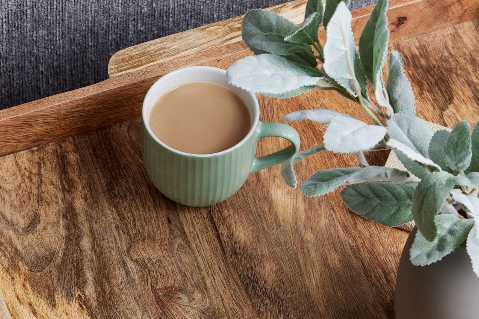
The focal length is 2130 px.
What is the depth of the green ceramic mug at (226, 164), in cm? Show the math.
Opposite edges: (141, 136), (299, 136)
True span: about 11.6 cm
Span in pixels = 299 - 141 = 158 px
Distance from the camera = focal length * true span / span in pixels = 2130 * 11.6 / 158 = 156.4 cm
